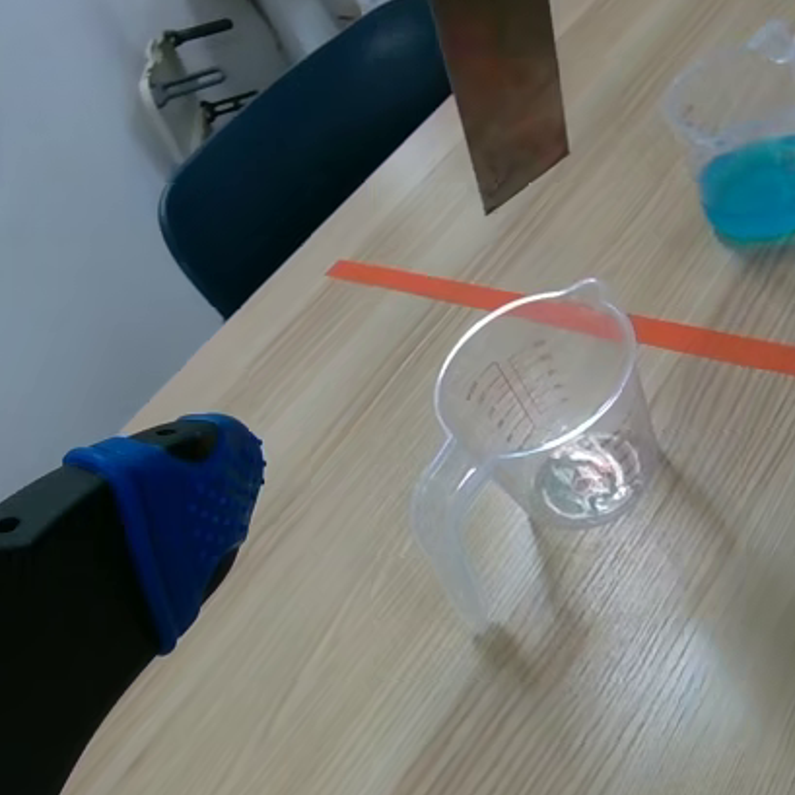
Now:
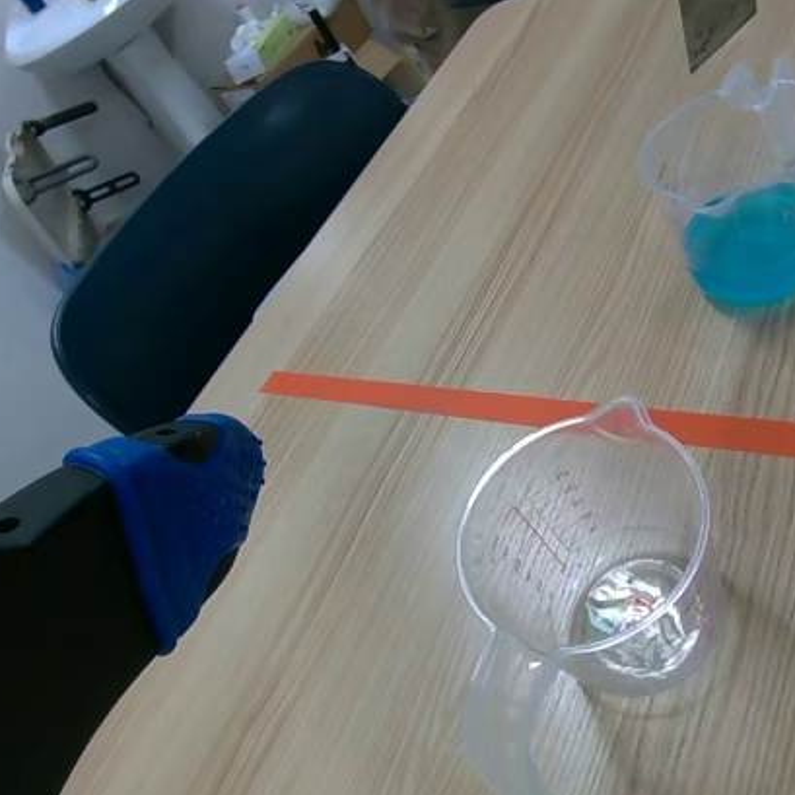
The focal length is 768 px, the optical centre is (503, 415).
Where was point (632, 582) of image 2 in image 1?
[591, 449]
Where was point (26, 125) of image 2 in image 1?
[167, 34]
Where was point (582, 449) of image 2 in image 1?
[556, 323]
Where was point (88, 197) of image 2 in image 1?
[213, 109]
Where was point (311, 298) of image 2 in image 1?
[382, 201]
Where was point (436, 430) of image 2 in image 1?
[462, 318]
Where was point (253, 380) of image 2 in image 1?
[320, 266]
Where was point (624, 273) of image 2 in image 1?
[650, 204]
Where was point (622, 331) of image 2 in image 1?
[636, 252]
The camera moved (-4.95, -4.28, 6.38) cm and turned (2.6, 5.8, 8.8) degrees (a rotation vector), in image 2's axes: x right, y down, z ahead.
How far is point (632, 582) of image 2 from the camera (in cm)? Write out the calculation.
In image 1: (591, 449)
Lens distortion: small
Without the rotation = (591, 449) rotated by (-2.6, -5.8, -8.8) degrees = (520, 476)
Shift in x = 520 - 632 = -112 px
Pixels from centre = 520 - 503 = 17 px
Depth = (focal length * move right - pixels from centre * move ahead) / shift = (768 * (-4.95) - 17 * 6.38) / (-112) = (-3801.6 - 108.46) / (-112) = -3910.06 / (-112) = 34.9 cm
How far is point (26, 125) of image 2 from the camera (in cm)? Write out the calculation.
In image 1: (167, 34)
Lens distortion: small
Without the rotation = (167, 34) rotated by (-2.6, -5.8, -8.8) degrees = (23, 120)
Shift in y = 120 - 125 = -5 px, too small to triangulate
Depth ≈ 219.1 cm
